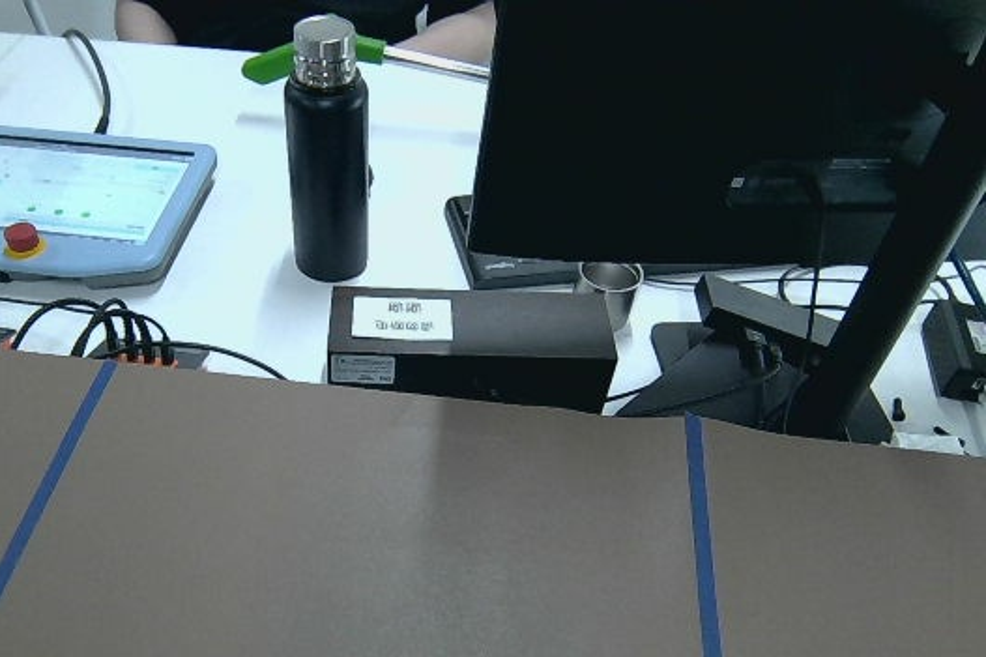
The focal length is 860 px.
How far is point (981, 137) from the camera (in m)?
0.48
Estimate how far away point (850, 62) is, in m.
0.52
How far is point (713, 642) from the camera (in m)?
0.48
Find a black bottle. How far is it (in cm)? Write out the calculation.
Pixel: (326, 88)
Opposite edges: (289, 148), (365, 148)
Apparent size = 365 - 289 = 76 px
Real size ≈ 6.5 cm
Distance = focal length × real size / apparent size = 860 × 6.5 / 76 = 73.6 cm
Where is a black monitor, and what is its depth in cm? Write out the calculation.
Pixel: (683, 131)
Opposite edges: (472, 218), (970, 218)
Apparent size = 970 - 472 = 498 px
Real size ≈ 30.5 cm
Distance = focal length × real size / apparent size = 860 × 30.5 / 498 = 52.7 cm
